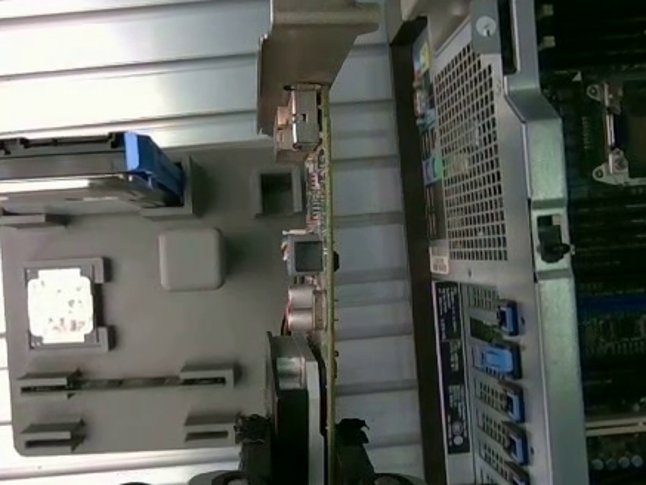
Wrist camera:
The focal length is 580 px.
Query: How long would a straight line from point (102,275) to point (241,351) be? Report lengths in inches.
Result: 4.3 inches
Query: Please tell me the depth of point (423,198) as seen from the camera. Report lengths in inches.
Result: 15.9 inches
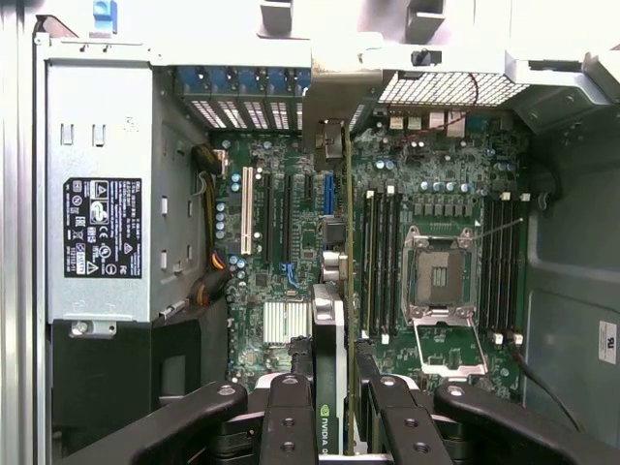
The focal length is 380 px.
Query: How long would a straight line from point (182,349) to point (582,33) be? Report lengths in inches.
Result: 19.9 inches
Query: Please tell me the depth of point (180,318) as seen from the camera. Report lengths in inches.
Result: 10.8 inches
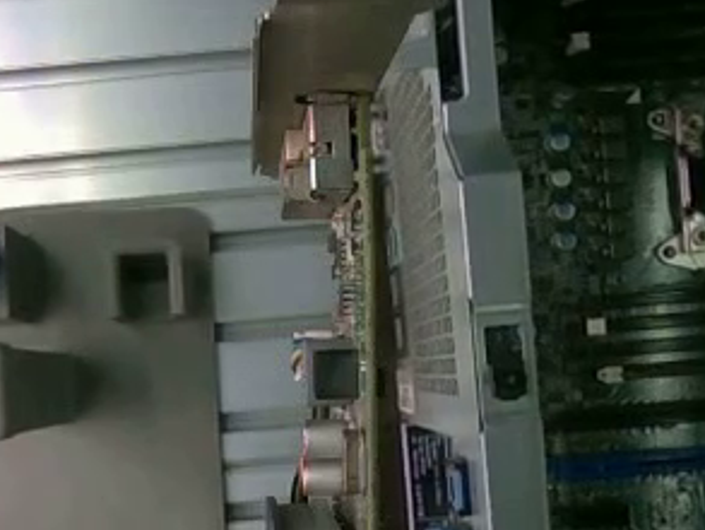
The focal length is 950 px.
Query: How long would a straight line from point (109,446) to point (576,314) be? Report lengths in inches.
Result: 8.2 inches
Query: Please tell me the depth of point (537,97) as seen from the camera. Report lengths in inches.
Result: 16.4 inches
